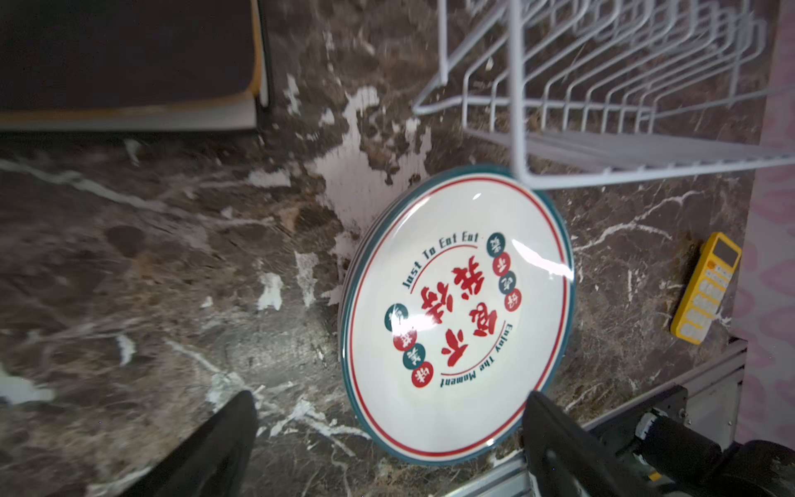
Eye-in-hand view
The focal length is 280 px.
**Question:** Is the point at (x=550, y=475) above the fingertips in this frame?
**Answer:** no

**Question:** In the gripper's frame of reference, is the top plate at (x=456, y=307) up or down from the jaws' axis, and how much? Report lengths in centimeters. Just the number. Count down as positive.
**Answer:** 4.5

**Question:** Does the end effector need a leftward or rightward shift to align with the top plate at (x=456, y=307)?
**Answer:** right

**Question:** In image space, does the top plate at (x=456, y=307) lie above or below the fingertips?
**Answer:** above

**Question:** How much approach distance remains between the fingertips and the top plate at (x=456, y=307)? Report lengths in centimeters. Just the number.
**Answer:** 10.8

